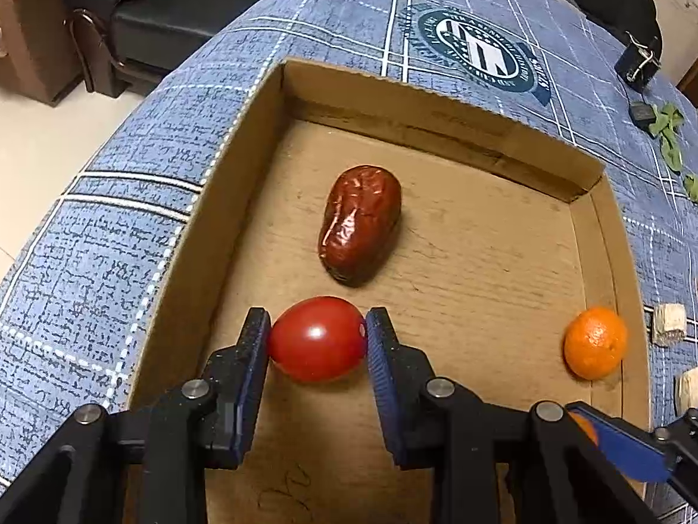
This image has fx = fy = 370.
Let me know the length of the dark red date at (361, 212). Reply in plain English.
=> Estimated 49 mm.
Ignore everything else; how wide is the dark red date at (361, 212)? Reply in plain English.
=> Approximately 29 mm.
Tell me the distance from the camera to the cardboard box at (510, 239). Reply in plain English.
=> Maybe 178 mm.
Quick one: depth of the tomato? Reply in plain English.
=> It's roughly 109 mm from the lens.
